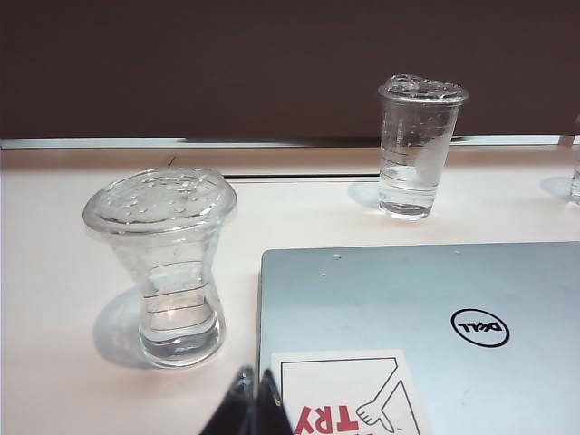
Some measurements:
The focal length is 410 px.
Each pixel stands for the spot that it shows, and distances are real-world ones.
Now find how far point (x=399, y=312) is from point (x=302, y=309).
7.5 centimetres
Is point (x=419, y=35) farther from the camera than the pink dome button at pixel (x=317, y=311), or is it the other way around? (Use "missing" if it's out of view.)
missing
